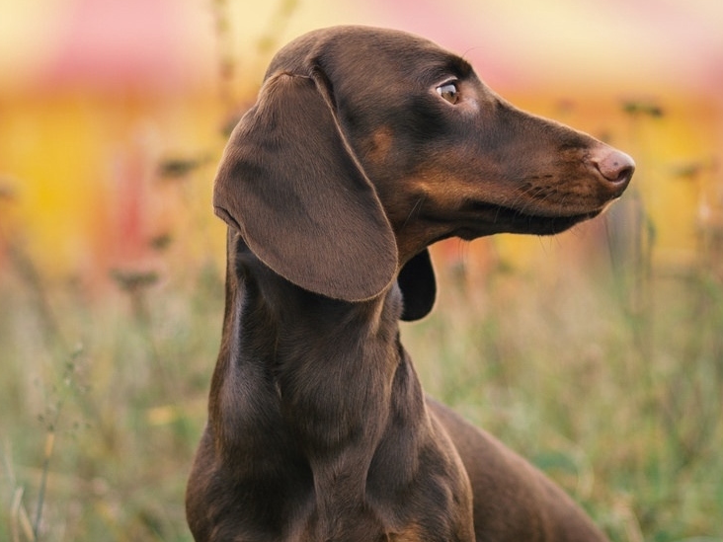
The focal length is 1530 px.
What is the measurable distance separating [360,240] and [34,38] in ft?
32.2

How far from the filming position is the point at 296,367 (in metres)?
2.51

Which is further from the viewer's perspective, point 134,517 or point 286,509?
point 134,517

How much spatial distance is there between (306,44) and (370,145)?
0.23 m

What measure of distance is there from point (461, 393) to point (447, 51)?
1.76 meters

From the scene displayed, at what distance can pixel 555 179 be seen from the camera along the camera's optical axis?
8.53 feet

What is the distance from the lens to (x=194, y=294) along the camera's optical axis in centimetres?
432

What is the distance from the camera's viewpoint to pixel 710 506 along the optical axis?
12.7 feet

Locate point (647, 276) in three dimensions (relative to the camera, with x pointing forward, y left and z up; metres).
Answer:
(3.93, -0.74, -0.02)

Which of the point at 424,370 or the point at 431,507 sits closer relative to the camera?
the point at 431,507

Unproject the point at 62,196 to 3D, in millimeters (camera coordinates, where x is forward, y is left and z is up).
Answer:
(11083, 2127, 520)

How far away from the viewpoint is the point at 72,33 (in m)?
11.9

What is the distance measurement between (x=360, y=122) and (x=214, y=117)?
611cm

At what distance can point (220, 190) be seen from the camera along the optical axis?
2.46 metres

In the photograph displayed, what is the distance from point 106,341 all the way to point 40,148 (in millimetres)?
6658

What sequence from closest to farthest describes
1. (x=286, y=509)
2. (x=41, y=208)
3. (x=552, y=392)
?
(x=286, y=509) → (x=552, y=392) → (x=41, y=208)

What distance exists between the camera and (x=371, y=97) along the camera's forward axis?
8.63ft

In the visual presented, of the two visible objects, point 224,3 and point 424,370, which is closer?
point 224,3

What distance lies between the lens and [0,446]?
3342mm

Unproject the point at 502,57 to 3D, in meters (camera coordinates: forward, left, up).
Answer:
(11.60, -1.06, 1.60)

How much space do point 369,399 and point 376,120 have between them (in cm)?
48

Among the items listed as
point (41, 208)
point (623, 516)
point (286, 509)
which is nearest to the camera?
point (286, 509)

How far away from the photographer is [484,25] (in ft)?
39.8
